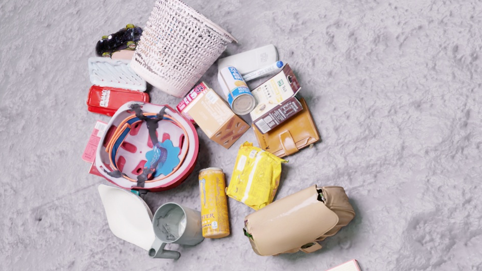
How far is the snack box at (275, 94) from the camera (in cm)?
100.7
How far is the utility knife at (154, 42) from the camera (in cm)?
120.1
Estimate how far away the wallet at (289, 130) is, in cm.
100.7
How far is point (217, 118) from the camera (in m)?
1.014
